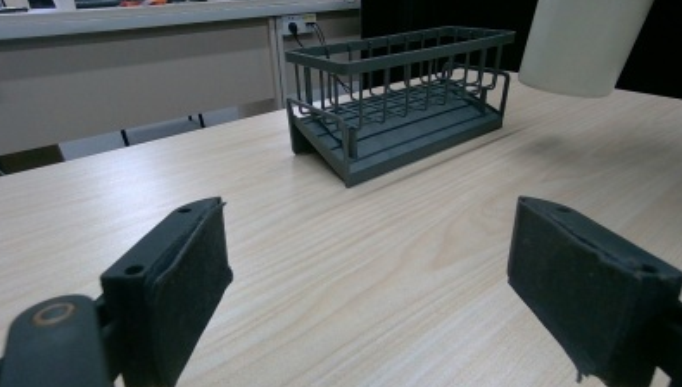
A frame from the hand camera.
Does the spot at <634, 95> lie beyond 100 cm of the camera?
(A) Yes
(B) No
(B) No
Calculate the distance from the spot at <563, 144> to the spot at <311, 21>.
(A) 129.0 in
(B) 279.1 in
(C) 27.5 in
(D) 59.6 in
(D) 59.6 in
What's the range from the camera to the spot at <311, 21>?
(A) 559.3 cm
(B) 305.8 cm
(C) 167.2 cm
(C) 167.2 cm
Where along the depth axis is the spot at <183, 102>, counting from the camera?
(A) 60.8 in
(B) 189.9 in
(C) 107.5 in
(A) 60.8 in
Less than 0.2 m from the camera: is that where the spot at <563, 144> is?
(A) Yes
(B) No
(B) No
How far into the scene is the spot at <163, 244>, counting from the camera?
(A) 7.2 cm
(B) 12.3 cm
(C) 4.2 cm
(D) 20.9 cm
(A) 7.2 cm
